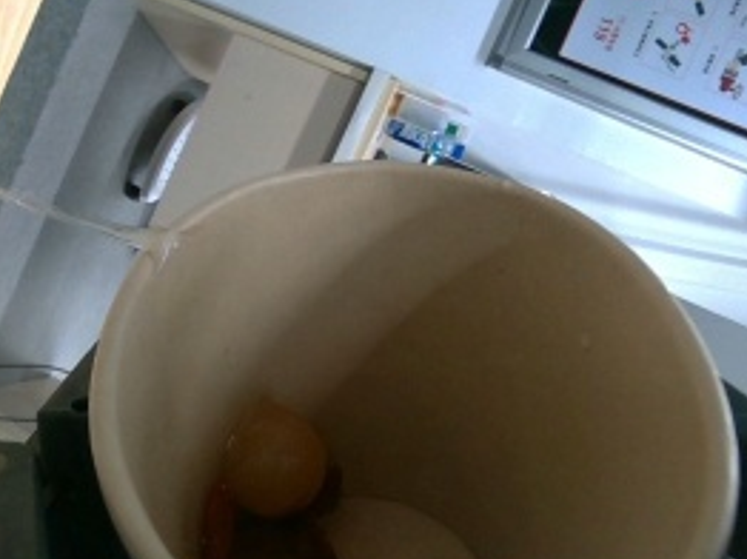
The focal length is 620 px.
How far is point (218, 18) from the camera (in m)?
1.509
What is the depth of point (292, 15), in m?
1.468
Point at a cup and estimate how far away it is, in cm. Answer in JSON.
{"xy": [514, 332], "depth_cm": 10.5}
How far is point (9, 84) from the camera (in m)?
1.316
